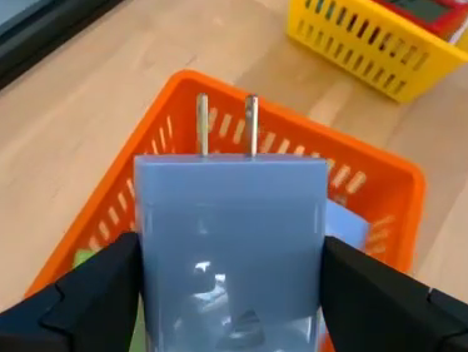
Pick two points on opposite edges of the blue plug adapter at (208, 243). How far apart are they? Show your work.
True size ≈ 4.3 cm
Endpoints: (142, 246), (323, 238)
Size in pixels = √((323 - 142)² + (246 - 238)²) = 181 px
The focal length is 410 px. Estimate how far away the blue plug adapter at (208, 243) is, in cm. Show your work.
Distance = focal length · true size / size in pixels = 410 · 4.3 / 181 = 9.7 cm
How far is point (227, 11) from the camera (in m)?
0.280
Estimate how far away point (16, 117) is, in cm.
22.7
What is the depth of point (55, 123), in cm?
22.7
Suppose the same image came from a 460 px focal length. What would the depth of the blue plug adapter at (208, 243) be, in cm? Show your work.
Distance = focal length · true size / size in pixels = 460 · 4.3 / 181 = 10.9 cm
